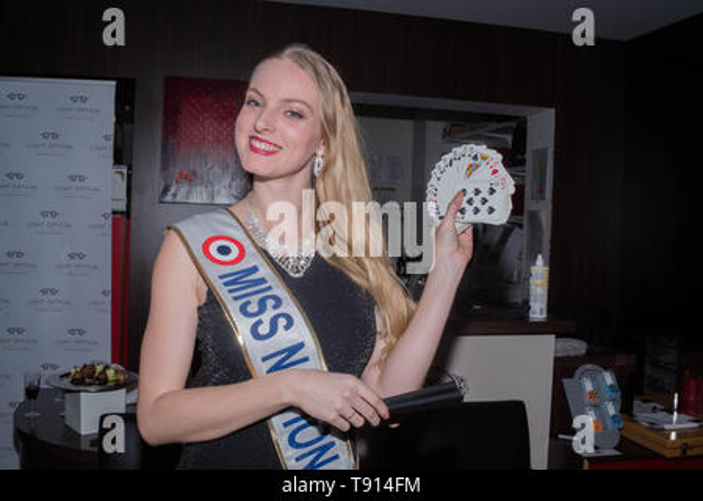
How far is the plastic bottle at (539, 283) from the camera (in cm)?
280.3
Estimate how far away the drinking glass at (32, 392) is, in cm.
234.0
